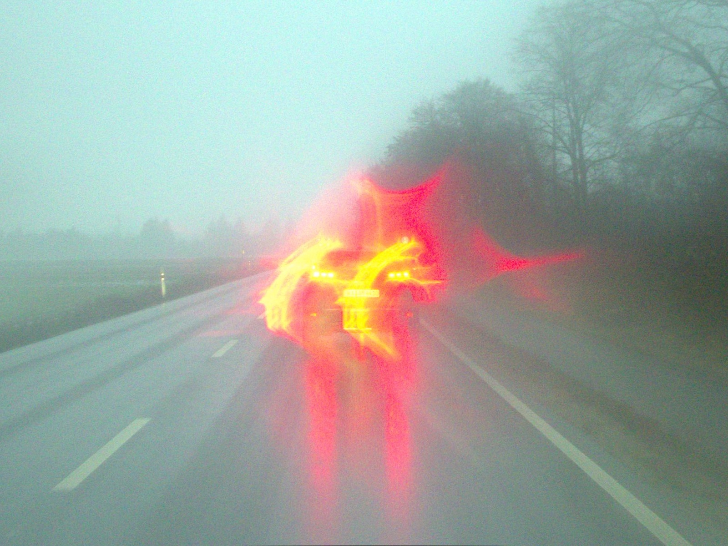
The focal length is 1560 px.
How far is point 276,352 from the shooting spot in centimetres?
2206

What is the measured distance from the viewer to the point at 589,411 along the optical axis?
1557 cm

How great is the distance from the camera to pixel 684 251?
1161 inches

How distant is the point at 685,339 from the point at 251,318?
9.69 metres

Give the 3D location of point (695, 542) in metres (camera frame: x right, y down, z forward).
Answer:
(1.72, 1.39, 8.09)

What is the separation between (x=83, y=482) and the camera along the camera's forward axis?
10.2 meters

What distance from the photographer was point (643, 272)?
3477 cm

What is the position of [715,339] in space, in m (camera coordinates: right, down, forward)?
(5.89, 1.10, 26.15)

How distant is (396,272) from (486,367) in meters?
2.80

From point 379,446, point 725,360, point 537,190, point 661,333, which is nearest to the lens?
point 379,446

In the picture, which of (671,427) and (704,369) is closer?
(671,427)

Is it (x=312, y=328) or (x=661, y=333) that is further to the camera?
(x=661, y=333)

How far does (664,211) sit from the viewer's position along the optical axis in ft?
111

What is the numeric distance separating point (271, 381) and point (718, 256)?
9.06 meters

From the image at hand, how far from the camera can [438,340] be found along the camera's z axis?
2218cm

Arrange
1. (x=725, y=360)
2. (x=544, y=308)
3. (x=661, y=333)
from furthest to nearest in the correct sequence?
(x=544, y=308)
(x=661, y=333)
(x=725, y=360)

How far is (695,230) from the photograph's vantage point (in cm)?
2913

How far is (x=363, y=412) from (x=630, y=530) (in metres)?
13.7

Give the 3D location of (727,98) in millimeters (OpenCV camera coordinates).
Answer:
(9230, -4382, 39516)

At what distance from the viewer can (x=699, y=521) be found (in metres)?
9.09

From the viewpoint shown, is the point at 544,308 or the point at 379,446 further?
the point at 544,308

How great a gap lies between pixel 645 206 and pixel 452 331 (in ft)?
43.0

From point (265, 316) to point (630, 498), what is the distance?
506 inches
